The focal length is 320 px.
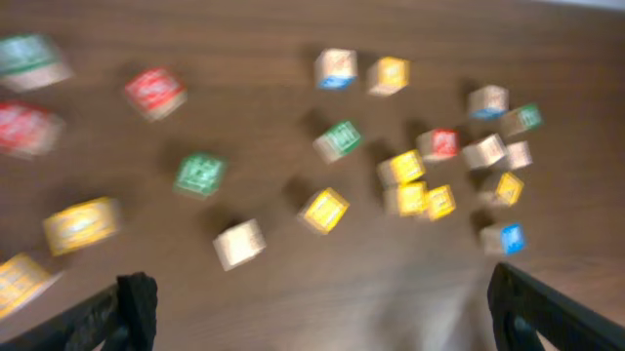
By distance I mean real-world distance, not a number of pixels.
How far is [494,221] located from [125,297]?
447mm

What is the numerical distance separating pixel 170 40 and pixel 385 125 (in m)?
0.255

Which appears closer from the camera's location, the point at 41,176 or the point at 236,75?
the point at 41,176

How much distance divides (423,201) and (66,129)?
0.363 metres

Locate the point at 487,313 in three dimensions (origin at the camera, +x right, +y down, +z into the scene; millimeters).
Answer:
(49, 39, 88)

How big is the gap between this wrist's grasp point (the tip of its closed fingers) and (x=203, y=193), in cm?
24.4

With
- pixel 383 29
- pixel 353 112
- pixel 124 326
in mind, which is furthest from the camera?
pixel 383 29

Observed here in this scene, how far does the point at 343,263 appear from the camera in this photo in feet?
1.145

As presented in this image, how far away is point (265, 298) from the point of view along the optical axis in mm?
319

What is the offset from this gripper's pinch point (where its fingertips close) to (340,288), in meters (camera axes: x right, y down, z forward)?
(0.030, 0.088, 0.249)

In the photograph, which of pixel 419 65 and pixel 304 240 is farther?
pixel 419 65

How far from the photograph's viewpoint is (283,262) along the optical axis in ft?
1.081

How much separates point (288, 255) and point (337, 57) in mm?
220

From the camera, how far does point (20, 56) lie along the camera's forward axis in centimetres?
25.7

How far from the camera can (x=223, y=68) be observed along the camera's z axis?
0.336 meters

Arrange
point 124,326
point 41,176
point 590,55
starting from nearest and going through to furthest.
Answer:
point 124,326
point 41,176
point 590,55

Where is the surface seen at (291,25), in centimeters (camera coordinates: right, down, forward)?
(-2.5, -17.4, 36.6)

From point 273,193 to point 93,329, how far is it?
269 millimetres

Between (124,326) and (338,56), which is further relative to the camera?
(338,56)

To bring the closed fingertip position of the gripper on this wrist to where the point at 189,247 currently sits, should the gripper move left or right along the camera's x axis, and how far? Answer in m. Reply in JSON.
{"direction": "left", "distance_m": 0.118}

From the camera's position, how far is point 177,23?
1.073ft

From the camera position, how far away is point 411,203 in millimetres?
349

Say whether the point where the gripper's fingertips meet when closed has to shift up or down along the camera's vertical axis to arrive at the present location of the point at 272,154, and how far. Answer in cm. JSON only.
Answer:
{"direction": "up", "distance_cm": 5.7}

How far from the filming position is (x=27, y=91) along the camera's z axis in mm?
280

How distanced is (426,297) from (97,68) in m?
0.427

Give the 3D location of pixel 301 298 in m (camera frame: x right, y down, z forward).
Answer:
(-0.013, 0.128, 0.330)

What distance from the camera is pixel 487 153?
15.38 inches
